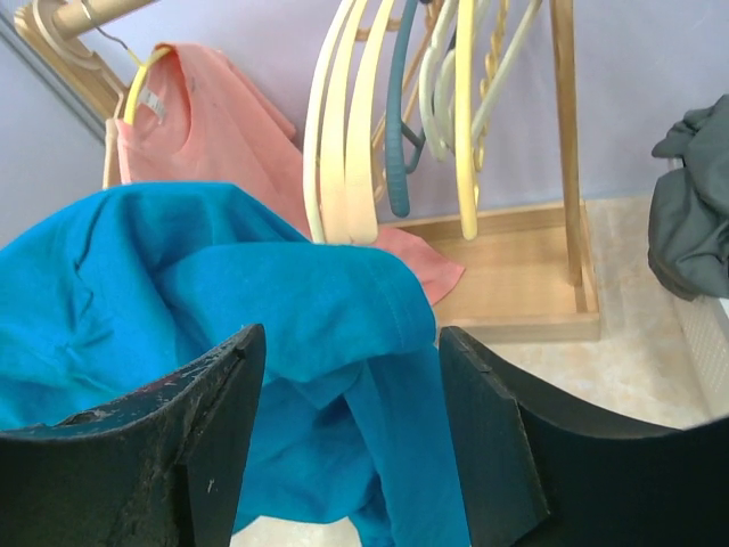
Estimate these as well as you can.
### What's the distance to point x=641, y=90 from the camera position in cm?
66.0 cm.

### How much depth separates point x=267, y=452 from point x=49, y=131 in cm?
53.3 cm.

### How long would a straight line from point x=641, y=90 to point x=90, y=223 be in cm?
75.7 cm.

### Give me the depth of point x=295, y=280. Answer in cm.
18.2 cm.

